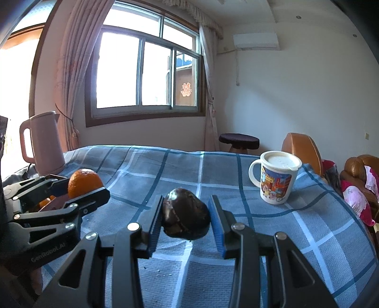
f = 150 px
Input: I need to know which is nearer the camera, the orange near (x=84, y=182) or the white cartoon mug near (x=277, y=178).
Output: The orange.
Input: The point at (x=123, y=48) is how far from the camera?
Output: Approx. 109.8 cm.
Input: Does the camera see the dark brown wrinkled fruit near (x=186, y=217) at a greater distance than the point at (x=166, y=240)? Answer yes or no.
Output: No.
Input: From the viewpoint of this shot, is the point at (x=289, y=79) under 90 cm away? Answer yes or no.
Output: No.
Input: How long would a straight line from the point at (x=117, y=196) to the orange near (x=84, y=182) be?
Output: Approx. 17.9 cm.
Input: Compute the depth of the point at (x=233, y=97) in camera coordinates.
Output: Approx. 226.8 cm.
